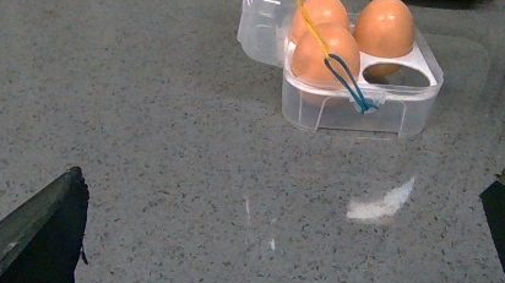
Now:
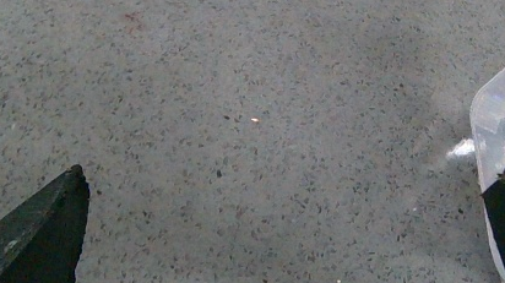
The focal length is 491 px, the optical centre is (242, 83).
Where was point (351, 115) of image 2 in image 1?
[194, 44]
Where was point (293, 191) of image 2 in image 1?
[145, 75]
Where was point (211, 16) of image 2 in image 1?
[105, 9]
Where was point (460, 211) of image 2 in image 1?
[263, 79]
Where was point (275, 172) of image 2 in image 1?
[134, 68]
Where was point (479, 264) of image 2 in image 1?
[271, 99]
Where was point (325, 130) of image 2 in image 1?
[174, 50]
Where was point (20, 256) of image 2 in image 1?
on the gripper
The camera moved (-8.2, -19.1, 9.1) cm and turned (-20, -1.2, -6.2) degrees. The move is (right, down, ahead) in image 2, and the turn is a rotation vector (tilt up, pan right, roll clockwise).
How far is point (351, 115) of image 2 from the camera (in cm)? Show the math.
In image 1: (194, 44)
Lens distortion: small
Without the rotation = (194, 44) rotated by (20, 1.2, 6.2) degrees = (215, -146)
Shift in y = -146 − 115 = -261 px
Pixels from centre = -146 − 83 = -229 px
Depth = (focal length × move down − pixels from centre × move ahead) ÷ shift = (491 × (-19.1) − (-229) × 9.1) ÷ (-261) = (-9378.1 − (-2083.9)) ÷ (-261) = -7294.2 ÷ (-261) = 27.9 cm
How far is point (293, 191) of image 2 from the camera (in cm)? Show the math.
In image 1: (145, 75)
Lens distortion: small
Without the rotation = (145, 75) rotated by (20, 1.2, 6.2) degrees = (160, -115)
Shift in y = -115 − 191 = -306 px
Pixels from centre = -115 − 83 = -198 px
Depth = (focal length × move down − pixels from centre × move ahead) ÷ shift = (491 × (-19.1) − (-198) × 9.1) ÷ (-306) = (-9378.1 − (-1801.8)) ÷ (-306) = -7576.3 ÷ (-306) = 24.8 cm
